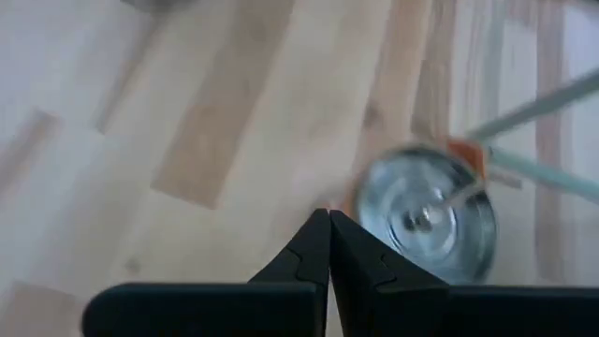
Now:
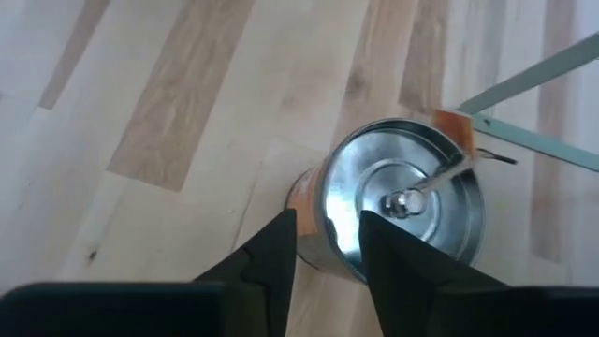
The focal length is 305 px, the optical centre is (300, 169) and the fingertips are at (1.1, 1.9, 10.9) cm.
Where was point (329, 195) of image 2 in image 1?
[362, 210]
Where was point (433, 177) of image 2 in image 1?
[449, 196]
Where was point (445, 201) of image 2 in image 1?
[462, 218]
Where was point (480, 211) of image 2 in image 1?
[493, 226]
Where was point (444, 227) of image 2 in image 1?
[461, 240]
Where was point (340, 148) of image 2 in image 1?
[370, 169]
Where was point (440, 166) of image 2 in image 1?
[455, 187]
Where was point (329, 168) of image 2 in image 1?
[361, 187]
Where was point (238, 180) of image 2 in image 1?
[266, 199]
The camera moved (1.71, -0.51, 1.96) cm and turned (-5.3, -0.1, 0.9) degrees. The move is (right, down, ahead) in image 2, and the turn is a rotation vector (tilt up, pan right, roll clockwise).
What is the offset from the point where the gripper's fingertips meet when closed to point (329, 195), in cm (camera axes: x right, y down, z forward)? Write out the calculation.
In image 1: (362, 210)
Lens distortion: small
Without the rotation = (362, 210) rotated by (5.3, 0.1, -0.9) degrees = (362, 181)
Disparity in x = 362 - 329 = 33 px
Pixels from centre = 362 - 300 = 62 px
Depth = (focal length * move right - pixels from centre * move ahead) / disparity = (305 * 1.71 - 62 * 1.96) / 33 = (521.55 - 121.52) / 33 = 400.03 / 33 = 12.1 cm
Right of the camera = (x - centre x) * depth / focal length = (329 - 300) * 12.1 / 305 = 1.2 cm
Down from the camera = (y - centre y) * depth / focal length = (195 - 169) * 12.1 / 305 = 1.0 cm
Offset = (right, down, depth) - fingertips = (1.2, 1.0, 12.1) - (1.1, 1.9, 10.9) = (0.1, -0.9, 1.2) cm
Is that point where the fingertips would close? maybe
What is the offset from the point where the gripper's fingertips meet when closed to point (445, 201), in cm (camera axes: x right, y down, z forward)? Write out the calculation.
In image 1: (462, 218)
Lens distortion: small
Without the rotation = (462, 218) rotated by (5.3, 0.1, -0.9) degrees = (462, 187)
Disparity in x = 462 - 445 = 17 px
Pixels from centre = 462 - 300 = 162 px
Depth = (focal length * move right - pixels from centre * move ahead) / disparity = (305 * 1.71 - 162 * 1.96) / 17 = (521.55 - 317.52) / 17 = 204.03 / 17 = 12.0 cm
Right of the camera = (x - centre x) * depth / focal length = (445 - 300) * 12.0 / 305 = 5.7 cm
Down from the camera = (y - centre y) * depth / focal length = (201 - 169) * 12.0 / 305 = 1.3 cm
Offset = (right, down, depth) - fingertips = (5.7, 1.3, 12.0) - (1.1, 1.9, 10.9) = (4.6, -0.6, 1.1) cm
Is that point where the fingertips would close? maybe
